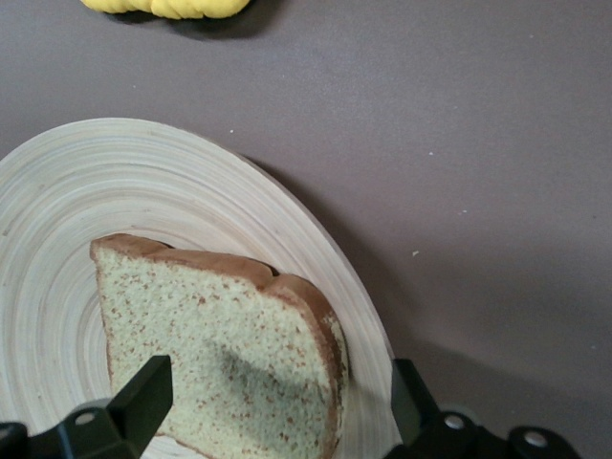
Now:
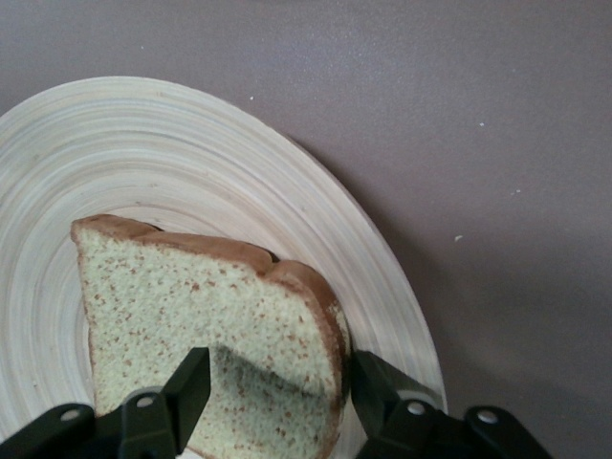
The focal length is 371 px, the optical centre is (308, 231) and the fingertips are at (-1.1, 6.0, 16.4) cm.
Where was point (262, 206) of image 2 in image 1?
[242, 228]
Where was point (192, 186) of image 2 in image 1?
[181, 212]
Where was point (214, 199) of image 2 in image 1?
[200, 222]
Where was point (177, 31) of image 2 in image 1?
[164, 72]
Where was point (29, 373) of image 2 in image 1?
[33, 385]
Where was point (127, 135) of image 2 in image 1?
[123, 167]
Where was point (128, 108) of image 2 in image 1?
[123, 144]
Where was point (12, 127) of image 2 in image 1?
[20, 161]
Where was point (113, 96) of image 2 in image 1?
[109, 134]
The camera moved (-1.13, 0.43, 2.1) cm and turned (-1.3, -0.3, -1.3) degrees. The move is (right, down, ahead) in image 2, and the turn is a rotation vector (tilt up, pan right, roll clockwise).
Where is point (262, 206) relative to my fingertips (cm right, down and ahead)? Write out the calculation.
Match in image 1: (242, 228)
Lens distortion: small
Corrected for the turn = (242, 228) rotated by (1.3, 0.3, 1.3) degrees = (244, 218)
Shift in x = 244 − 262 = -18 px
Pixels from centre = 244 − 308 = -64 px
Depth = (focal length × move right − pixels from centre × move ahead) / shift = (371 × (-1.13) − (-64) × 2.1) / (-18) = (-419.23 − (-134.4)) / (-18) = -284.83 / (-18) = 15.8 cm
Right of the camera = (x − centre x) × depth / focal length = (262 − 308) × 15.8 / 371 = -2.0 cm
Down from the camera = (y − centre y) × depth / focal length = (206 − 231) × 15.8 / 371 = -1.1 cm
Offset = (right, down, depth) − fingertips = (-2.0, -1.1, 15.8) − (-1.1, 6.0, 16.4) = (-0.9, -7.1, -0.6) cm
Between the fingers? no
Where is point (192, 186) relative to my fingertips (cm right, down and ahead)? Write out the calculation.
Match in image 1: (181, 212)
Lens distortion: small, but there's too little parallax to triangulate reliably
Estimated depth ≈ 16.4 cm
Right of the camera = (x − centre x) × depth / focal length = (192 − 308) × 16.4 / 371 = -5.1 cm
Down from the camera = (y − centre y) × depth / focal length = (186 − 231) × 16.4 / 371 = -2.0 cm
Offset = (right, down, depth) − fingertips = (-5.1, -2.0, 16.4) − (-1.1, 6.0, 16.4) = (-4.0, -8.0, 0.0) cm
Between the fingers? no
